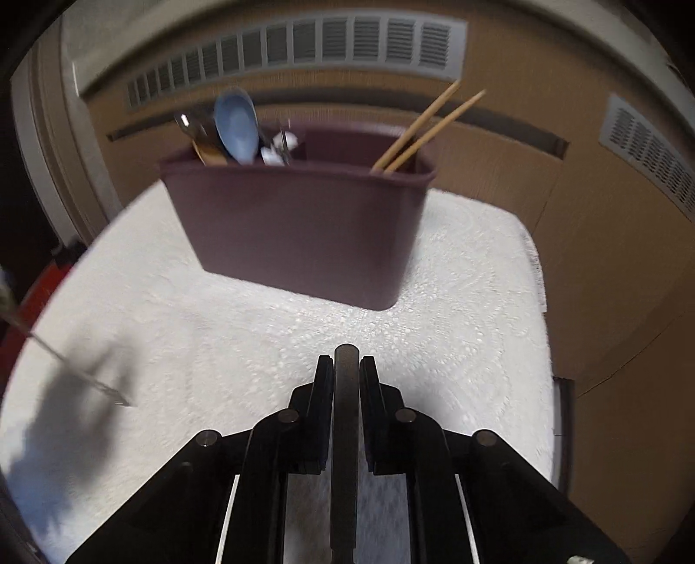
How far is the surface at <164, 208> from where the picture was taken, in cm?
around 29.4cm

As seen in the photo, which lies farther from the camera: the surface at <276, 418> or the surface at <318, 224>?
the surface at <318, 224>

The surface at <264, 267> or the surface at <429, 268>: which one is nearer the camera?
the surface at <264, 267>

